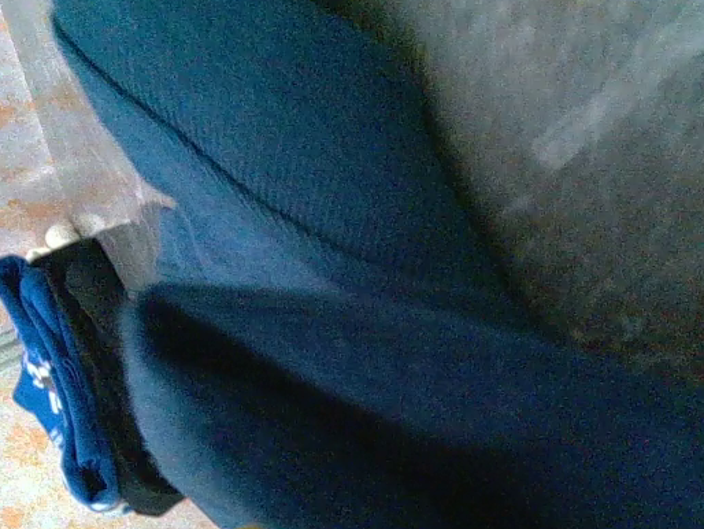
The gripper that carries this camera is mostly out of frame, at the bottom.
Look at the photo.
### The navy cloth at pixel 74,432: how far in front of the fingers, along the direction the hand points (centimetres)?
23.3 cm or so.

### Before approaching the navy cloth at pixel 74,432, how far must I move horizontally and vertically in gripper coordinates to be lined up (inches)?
It's 9.0 in to the left and 7.0 in down in the gripper's frame.

